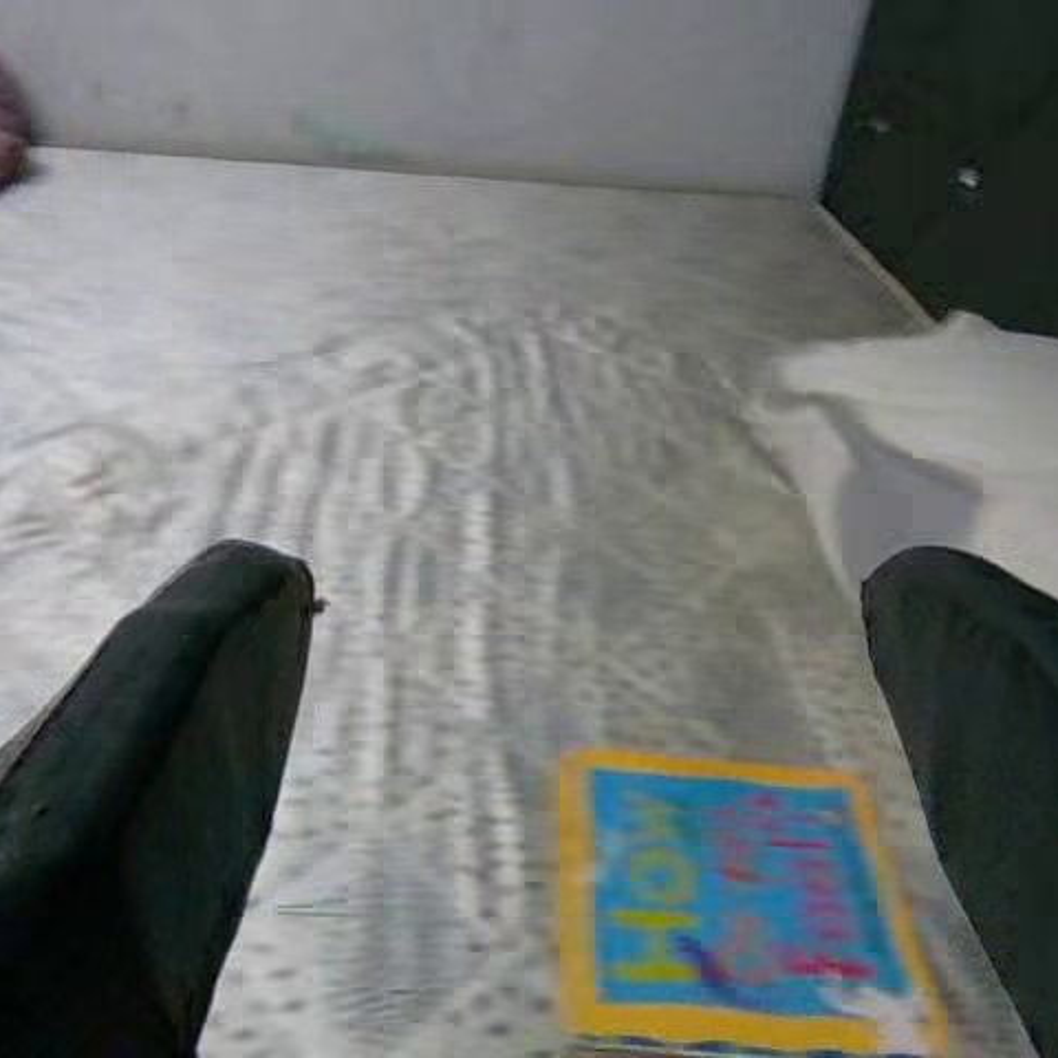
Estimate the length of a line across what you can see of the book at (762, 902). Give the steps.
Real size ~ 19.4 cm
Edge pixels: (561, 897), (911, 907)
Apparent size = sqrt((911 - 561)**2 + (907 - 897)**2) = 350 px
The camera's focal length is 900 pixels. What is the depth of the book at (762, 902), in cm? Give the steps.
Depth = focal length * real size / apparent size = 900 * 19.4 / 350 = 49.9 cm
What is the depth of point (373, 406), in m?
0.866
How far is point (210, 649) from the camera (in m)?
0.074
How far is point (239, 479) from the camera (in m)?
0.757
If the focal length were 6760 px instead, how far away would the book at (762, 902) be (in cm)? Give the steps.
Depth = focal length * real size / apparent size = 6760 * 19.4 / 350 = 374.7 cm
